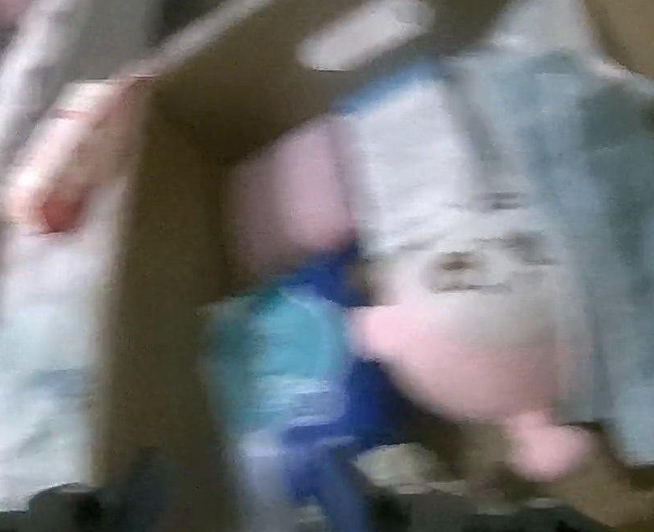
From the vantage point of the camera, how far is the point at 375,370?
268mm

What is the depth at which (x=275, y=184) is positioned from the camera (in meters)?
0.38

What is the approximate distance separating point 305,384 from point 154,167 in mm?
162

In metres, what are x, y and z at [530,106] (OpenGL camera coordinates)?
(0.080, 0.062, -0.222)

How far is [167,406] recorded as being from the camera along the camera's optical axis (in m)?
0.28

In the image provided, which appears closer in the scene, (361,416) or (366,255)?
(361,416)

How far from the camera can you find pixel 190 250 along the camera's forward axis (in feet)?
1.12

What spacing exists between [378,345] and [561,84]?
0.14 m

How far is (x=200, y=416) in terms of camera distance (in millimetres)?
290

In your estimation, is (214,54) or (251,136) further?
(251,136)

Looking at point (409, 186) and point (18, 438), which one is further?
point (409, 186)

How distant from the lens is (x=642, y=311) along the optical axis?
0.681 feet

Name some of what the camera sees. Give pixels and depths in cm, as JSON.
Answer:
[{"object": "plush", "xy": [465, 353], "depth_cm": 22.0}, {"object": "box", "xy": [166, 247], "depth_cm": 32.7}]

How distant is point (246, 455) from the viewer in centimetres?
27.0

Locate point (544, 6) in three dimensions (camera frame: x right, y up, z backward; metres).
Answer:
(0.116, 0.136, -0.284)

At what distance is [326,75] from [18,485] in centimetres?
30.4

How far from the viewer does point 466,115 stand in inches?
13.21

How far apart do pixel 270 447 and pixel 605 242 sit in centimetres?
16.8
